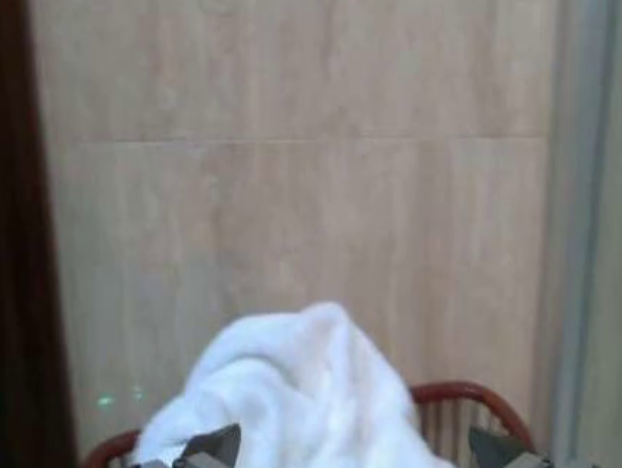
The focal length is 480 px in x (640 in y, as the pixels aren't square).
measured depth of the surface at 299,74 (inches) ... 18.5
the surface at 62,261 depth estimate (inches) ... 17.5
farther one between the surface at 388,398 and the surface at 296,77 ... surface at 296,77
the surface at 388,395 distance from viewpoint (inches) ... 15.6
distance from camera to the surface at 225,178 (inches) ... 18.3
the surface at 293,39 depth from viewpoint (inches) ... 18.3
